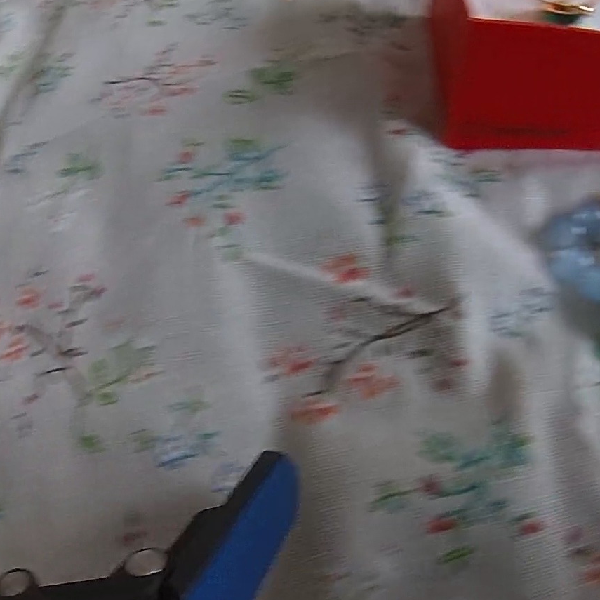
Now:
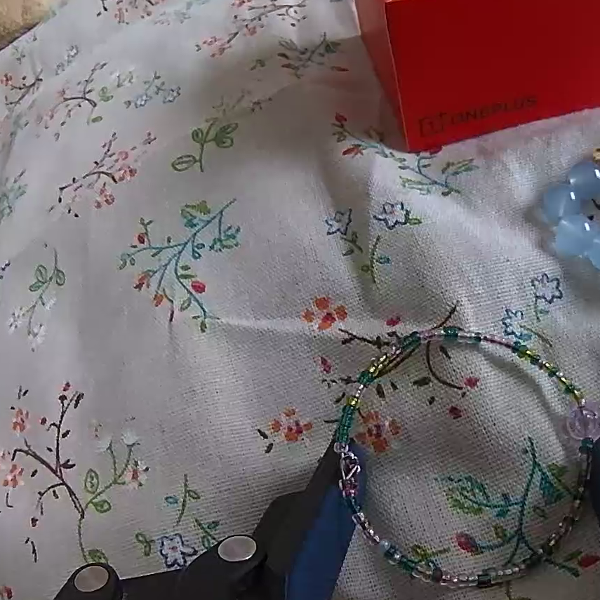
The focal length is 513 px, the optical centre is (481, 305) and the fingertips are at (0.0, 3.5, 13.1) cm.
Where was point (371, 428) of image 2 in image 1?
[366, 378]
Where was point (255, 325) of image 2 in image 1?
[280, 265]
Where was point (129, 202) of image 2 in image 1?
[179, 119]
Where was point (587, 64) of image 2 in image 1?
out of view
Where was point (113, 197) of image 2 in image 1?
[163, 109]
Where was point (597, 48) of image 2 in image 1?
out of view
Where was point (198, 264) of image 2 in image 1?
[238, 197]
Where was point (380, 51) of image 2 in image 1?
[443, 43]
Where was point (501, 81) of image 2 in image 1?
[545, 112]
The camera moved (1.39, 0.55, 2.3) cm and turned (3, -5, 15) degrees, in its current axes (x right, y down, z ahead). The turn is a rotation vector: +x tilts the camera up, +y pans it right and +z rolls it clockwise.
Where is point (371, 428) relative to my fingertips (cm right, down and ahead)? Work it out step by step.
In image 1: (366, 378)
Lens distortion: small
With the camera's turn undone = (366, 378) rotated by (-3, 5, -15) degrees = (437, 426)
Parallax in x = 437 - 371 = 66 px
Pixels from centre = 437 - 481 = -44 px
Depth = (focal length * move right - pixels from centre * move ahead) / parallax = (513 * 1.39 - (-44) * 2.3) / 66 = (713.07 - (-101.2)) / 66 = 814.27 / 66 = 12.3 cm
Right of the camera: about -2.8 cm
Down from the camera: about 3.1 cm
From the fingertips = (right, down, depth) - fingertips = (-2.8, 3.1, 12.3) - (0.0, 3.5, 13.1) = (-2.8, -0.4, -0.8) cm
Between the fingers? maybe
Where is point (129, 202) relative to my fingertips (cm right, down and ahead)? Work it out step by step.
In image 1: (179, 119)
Lens distortion: too large to triangulate
Depth: about 15.5 cm
Right of the camera: about -13.1 cm
Down from the camera: about -3.8 cm
From the fingertips = (right, down, depth) - fingertips = (-13.1, -3.8, 15.5) - (0.0, 3.5, 13.1) = (-13.1, -7.3, 2.4) cm
Between the fingers? no
